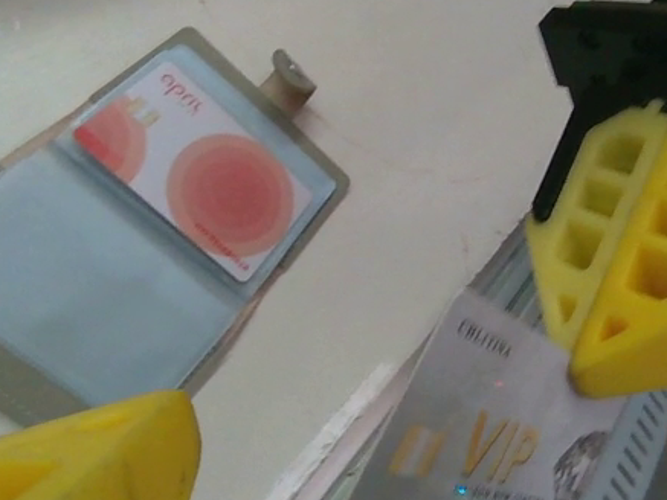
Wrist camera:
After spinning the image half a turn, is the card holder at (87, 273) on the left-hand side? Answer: no
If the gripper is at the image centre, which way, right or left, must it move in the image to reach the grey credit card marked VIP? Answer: right
